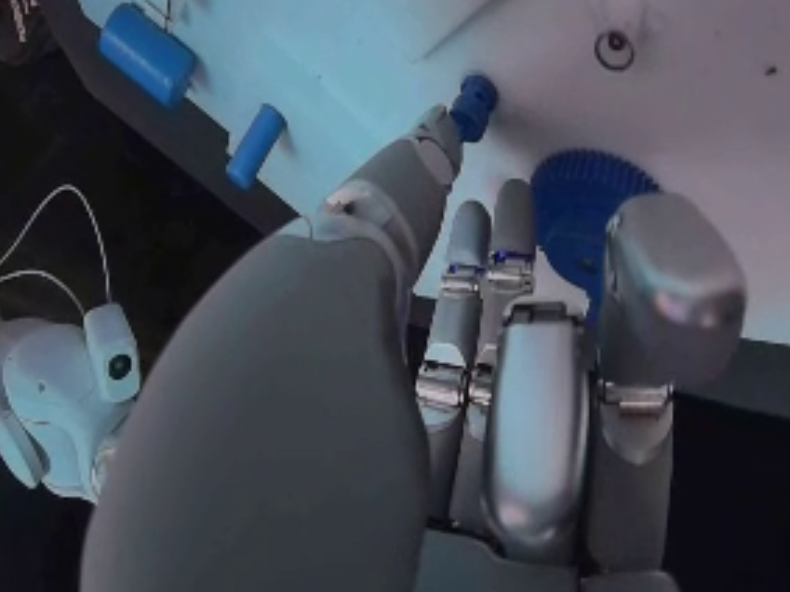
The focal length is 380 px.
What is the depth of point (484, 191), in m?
0.167
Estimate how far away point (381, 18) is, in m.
0.109
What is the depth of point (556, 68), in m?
0.096
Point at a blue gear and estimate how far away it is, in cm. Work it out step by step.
Location: (593, 219)
Edge pixels: (552, 263), (610, 155)
Size in pixels = √((610 − 552)² + (263 − 155)²) = 123 px
True size ≈ 4.1 cm
Depth = focal length × true size ÷ size in pixels = 380 × 4.1 ÷ 123 = 12.7 cm
